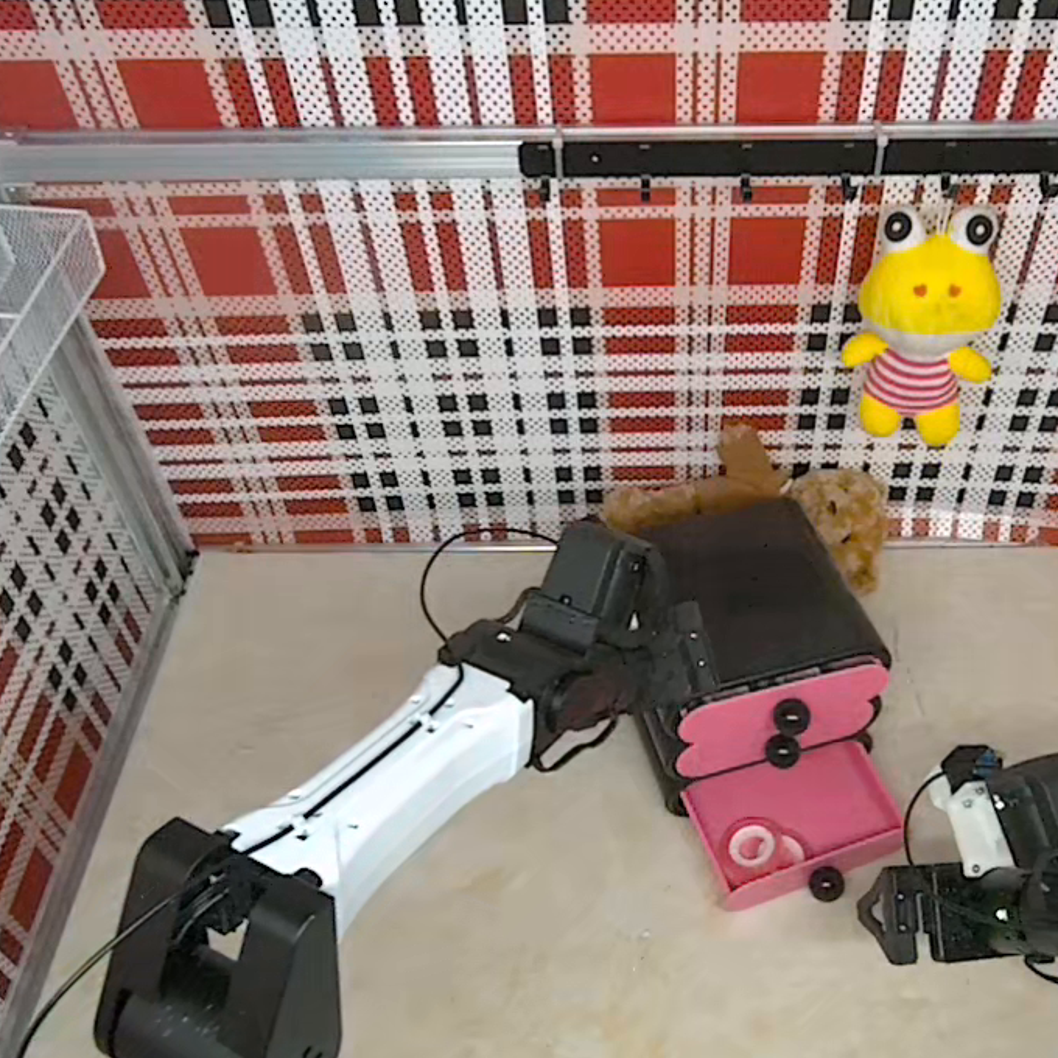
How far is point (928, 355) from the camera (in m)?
1.000
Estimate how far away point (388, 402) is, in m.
1.154
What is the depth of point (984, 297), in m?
0.955
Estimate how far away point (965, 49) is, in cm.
87.7
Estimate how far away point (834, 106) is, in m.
0.912
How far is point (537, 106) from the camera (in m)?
0.907
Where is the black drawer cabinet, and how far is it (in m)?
(772, 606), 0.971 m
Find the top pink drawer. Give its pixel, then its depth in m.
(848, 685), 0.906 m
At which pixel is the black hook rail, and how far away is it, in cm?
(746, 157), 90.3 cm
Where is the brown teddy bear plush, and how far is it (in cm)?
(854, 515), 115.8 cm
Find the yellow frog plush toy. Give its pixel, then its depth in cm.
(929, 291), 93.5 cm
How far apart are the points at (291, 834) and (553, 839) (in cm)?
50.7
